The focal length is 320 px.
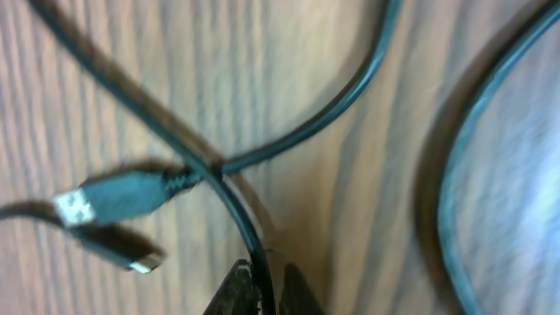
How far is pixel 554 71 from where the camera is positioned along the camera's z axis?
78mm

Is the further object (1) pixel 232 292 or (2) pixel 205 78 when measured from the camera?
(2) pixel 205 78

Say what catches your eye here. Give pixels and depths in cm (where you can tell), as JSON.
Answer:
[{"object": "USB plug", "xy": [110, 198], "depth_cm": 10.5}, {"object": "black cable", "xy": [243, 222]}]

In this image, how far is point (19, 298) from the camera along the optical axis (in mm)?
142

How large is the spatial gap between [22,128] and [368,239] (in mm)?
138

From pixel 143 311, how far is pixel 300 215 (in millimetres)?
80

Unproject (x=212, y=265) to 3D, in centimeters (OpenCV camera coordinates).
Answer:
(-2.4, 3.8, 10.9)

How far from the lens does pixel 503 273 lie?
89mm

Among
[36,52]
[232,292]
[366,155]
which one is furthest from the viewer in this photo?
[36,52]

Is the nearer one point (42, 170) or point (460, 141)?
point (460, 141)

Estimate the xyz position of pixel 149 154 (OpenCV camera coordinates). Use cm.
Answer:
(-4.6, -0.1, 11.0)

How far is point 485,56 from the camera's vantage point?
0.266 ft

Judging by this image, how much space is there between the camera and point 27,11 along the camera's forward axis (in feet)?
0.371

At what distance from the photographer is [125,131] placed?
0.112 m

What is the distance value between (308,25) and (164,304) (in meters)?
0.112

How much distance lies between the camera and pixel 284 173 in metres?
0.097

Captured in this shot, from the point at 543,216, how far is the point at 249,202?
0.081m

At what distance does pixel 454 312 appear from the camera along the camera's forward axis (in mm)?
94
